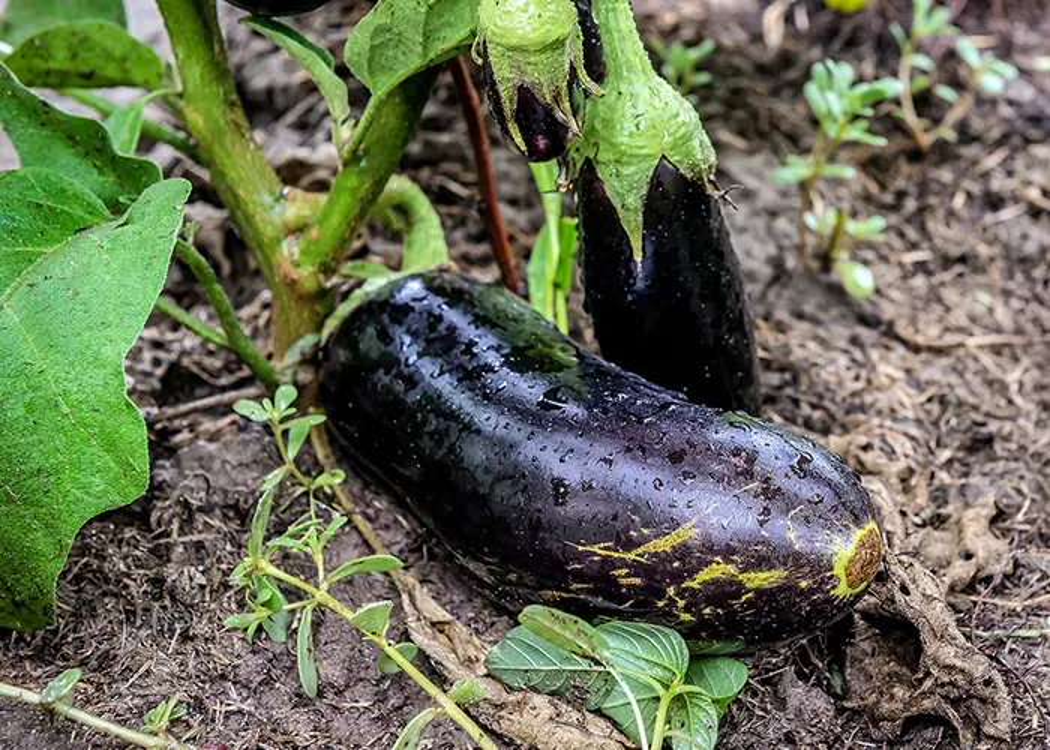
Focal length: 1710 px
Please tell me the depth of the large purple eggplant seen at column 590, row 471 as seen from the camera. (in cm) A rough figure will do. About 51 cm
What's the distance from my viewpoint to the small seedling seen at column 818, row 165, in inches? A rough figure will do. About 28 in
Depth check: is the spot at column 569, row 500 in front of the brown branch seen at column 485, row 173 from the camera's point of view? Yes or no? Yes
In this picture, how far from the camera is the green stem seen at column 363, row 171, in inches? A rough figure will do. About 23 in
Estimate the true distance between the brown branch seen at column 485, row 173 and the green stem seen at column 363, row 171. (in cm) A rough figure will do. About 7 cm
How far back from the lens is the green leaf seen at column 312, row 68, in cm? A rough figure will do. About 56 cm
